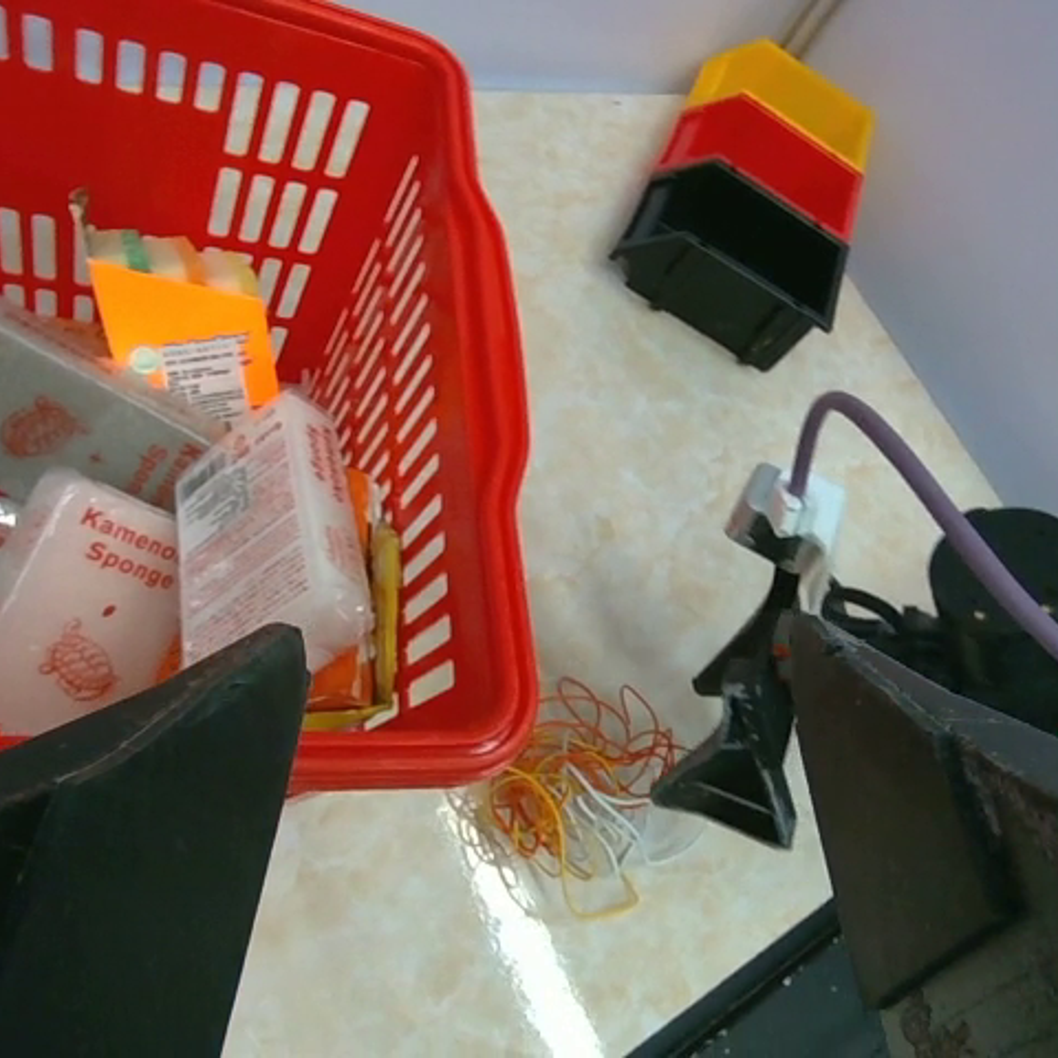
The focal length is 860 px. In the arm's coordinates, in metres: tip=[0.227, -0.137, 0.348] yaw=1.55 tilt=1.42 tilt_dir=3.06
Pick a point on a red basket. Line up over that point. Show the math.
Red basket: pixel (289, 133)
Going straight down, the gripper lands at: (403, 776)
Offset right in the image ≈ -0.069 m
Offset up in the image ≈ 0.286 m
Image right, in the arm's axes = (cos(yaw), sin(yaw)) = (cos(1.55), sin(1.55)) = (0.021, 1.000)
Image up, in the arm's axes = (-sin(yaw), cos(yaw)) = (-1.000, 0.021)
Move = offset right * image right + offset up * image up = -0.069 * (0.021, 1.000) + 0.286 * (-1.000, 0.021) = (-0.287, -0.063) m
New position = tip + move = (0.227, -0.137) + (-0.287, -0.063) = (-0.060, -0.200) m
Length of the move = sqrt((-0.287)^2 + (-0.063)^2) = 0.294 m
Lined up to begin with (within 0.02 m)? 0.294 >= 0.02, so no
